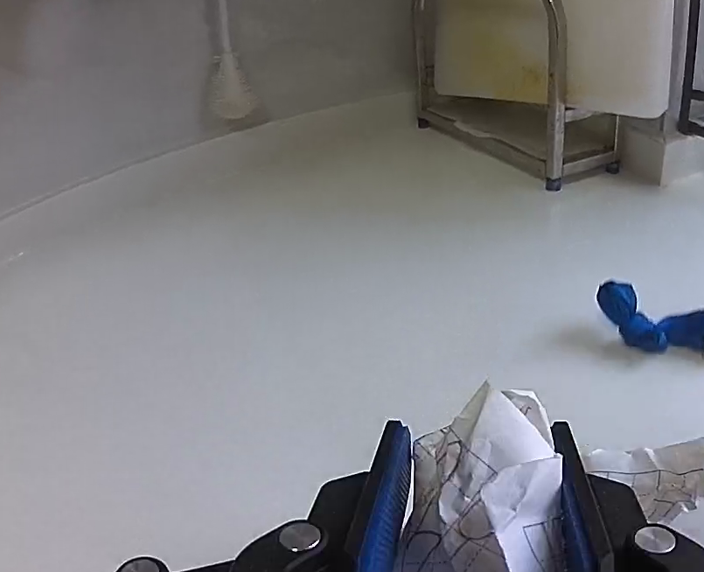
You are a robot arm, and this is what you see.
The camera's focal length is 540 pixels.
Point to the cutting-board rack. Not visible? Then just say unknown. x=555, y=83
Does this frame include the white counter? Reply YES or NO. YES
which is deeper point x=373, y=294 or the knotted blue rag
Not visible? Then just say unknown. point x=373, y=294
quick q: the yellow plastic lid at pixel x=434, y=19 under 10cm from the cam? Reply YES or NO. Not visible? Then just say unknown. unknown
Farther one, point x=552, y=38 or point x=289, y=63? point x=289, y=63
